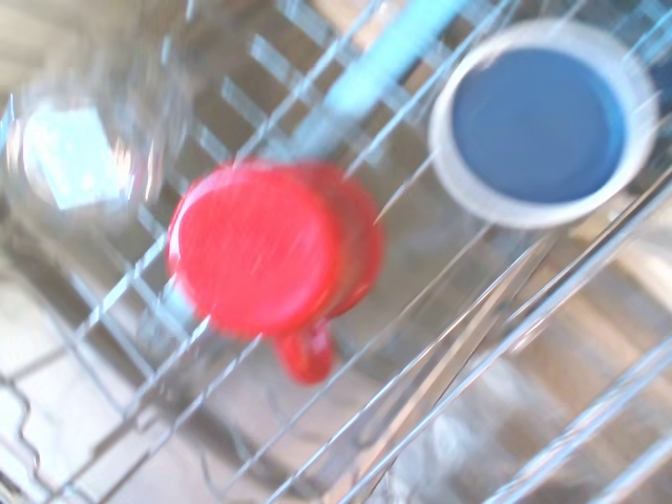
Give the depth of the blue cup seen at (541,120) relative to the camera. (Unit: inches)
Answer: 10.4in.
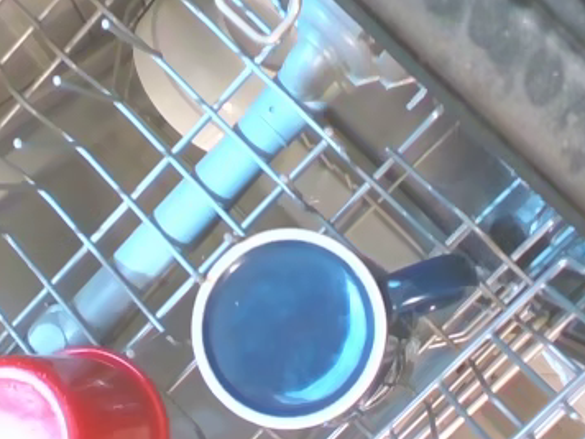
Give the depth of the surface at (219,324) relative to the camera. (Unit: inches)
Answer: 16.5in.
